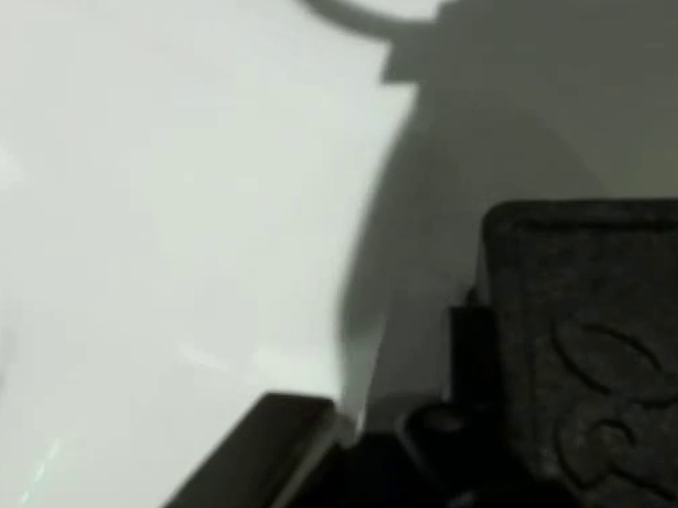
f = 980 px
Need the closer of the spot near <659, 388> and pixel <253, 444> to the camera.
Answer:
Pixel <253, 444>
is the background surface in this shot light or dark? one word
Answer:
Light
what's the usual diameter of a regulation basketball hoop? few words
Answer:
18 inches (about 46 cm)
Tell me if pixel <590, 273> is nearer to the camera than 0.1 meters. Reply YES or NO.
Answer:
NO
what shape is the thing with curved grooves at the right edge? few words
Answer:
Boxy, with a rounded corner
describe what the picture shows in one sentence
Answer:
A close-up of a pale, glossy surface with a large soft shadow, dark parts along the bottom and a dark grey block with curved markings at the right.
